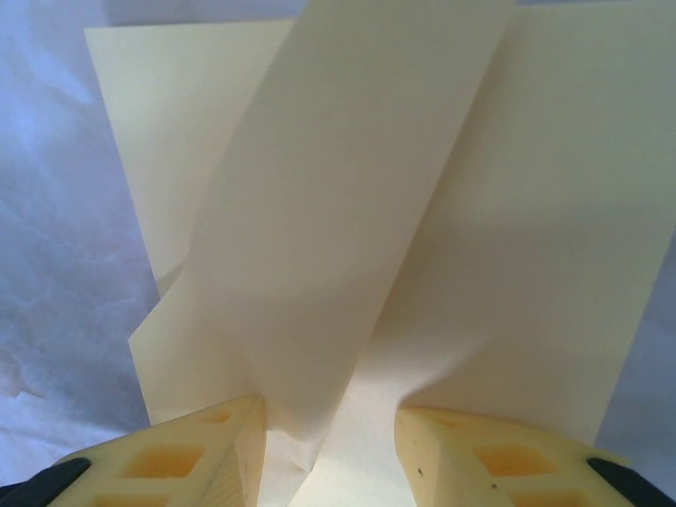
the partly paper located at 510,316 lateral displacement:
right 27 millimeters
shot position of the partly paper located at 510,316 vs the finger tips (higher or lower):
higher
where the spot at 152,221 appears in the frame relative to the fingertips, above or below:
above
